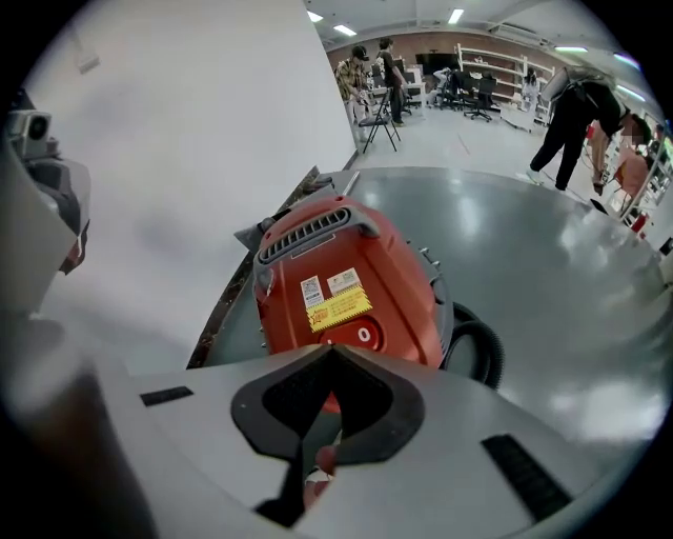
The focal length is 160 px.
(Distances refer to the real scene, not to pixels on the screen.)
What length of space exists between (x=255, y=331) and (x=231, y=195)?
2.277ft

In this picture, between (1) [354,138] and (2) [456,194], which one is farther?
(1) [354,138]

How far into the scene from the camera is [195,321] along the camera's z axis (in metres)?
0.608

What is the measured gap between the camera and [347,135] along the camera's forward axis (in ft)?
5.272

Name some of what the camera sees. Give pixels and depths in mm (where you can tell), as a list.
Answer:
- yellow label (339, 310)
- power switch (357, 337): 134 mm

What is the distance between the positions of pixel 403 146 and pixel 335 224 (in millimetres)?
2470

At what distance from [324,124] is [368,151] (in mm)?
984

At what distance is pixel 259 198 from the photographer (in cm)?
85.3

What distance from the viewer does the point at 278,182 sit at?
0.949m

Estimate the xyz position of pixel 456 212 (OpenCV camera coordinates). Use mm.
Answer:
(591, -268, 643)

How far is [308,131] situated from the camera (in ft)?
3.478

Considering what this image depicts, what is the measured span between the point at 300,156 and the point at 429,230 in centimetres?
105.8

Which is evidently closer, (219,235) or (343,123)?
(219,235)

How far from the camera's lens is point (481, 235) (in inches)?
21.34

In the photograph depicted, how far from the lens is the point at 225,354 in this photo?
0.641m

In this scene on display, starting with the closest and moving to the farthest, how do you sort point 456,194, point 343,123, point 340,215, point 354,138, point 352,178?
point 340,215 → point 456,194 → point 352,178 → point 343,123 → point 354,138

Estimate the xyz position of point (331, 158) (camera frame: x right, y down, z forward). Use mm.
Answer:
(-41, -1103, 1430)

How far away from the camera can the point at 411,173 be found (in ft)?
2.970
